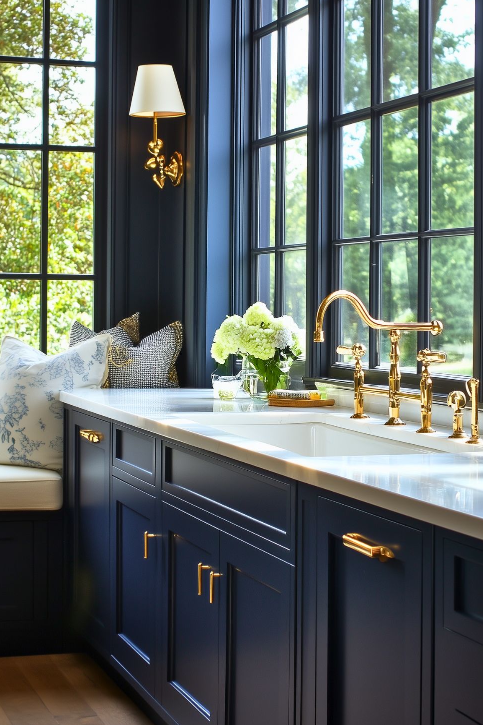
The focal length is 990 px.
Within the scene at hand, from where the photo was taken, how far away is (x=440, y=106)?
8.88ft

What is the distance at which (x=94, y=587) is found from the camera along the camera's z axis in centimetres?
344

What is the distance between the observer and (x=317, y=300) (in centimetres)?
333

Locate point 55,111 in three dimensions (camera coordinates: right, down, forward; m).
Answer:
(-0.81, -1.09, 4.32)

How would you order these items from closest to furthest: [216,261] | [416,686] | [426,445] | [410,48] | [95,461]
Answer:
[416,686], [426,445], [410,48], [95,461], [216,261]

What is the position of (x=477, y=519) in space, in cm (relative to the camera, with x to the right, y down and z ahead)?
(32, 22, 136)

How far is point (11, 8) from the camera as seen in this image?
4251 mm

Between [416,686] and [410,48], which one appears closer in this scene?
[416,686]

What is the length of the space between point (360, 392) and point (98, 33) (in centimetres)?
242

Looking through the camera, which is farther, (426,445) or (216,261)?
(216,261)

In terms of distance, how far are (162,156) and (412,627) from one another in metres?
3.05

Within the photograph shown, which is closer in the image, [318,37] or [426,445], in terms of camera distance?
[426,445]

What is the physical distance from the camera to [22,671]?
346cm

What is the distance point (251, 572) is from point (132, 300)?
2324mm

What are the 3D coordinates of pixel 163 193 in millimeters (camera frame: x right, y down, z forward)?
(-339, -737, 4329)

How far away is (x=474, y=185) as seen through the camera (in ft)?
8.20

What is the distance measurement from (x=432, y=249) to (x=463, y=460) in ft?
3.12

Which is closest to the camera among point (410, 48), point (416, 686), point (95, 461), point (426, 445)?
point (416, 686)

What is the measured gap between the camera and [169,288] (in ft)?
14.1

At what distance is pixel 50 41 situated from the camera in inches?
169

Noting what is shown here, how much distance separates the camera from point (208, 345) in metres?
3.99

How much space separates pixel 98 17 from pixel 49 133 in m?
0.55

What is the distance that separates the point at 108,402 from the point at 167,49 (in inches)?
71.8
